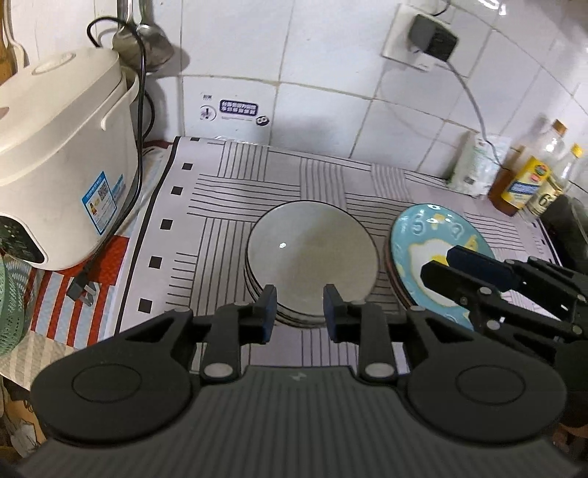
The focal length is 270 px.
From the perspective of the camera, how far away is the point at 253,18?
0.945 feet

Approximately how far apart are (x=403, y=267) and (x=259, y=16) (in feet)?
1.277

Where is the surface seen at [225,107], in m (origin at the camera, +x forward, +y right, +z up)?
(0.405, -0.114, 0.198)

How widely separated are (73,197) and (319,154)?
0.402 meters

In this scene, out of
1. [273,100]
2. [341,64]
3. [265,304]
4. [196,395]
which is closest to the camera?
[196,395]

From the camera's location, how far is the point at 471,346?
0.062 meters

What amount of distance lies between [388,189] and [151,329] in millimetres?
451

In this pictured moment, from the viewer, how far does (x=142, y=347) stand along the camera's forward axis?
0.208ft

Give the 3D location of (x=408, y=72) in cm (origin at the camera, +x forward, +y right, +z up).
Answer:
(35.4, 17.7, 24.6)

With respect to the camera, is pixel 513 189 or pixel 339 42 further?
pixel 513 189

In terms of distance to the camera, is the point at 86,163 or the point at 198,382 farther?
the point at 86,163

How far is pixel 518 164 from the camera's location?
17.88 inches

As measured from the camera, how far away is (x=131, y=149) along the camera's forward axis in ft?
1.030

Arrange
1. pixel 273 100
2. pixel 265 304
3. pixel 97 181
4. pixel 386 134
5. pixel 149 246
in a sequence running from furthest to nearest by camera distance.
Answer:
pixel 386 134 > pixel 273 100 > pixel 149 246 > pixel 97 181 > pixel 265 304

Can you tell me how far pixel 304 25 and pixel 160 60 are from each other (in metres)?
0.200

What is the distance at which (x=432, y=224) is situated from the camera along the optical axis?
15.34 inches

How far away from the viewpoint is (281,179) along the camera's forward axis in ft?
1.395

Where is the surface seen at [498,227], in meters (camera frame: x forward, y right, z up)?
(0.476, 0.439, 0.005)

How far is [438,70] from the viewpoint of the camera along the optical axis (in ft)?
1.125

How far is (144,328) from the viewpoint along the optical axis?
75 mm

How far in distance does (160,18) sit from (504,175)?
733 mm

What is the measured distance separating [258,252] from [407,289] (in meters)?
0.179

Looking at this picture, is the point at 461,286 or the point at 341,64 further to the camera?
the point at 341,64
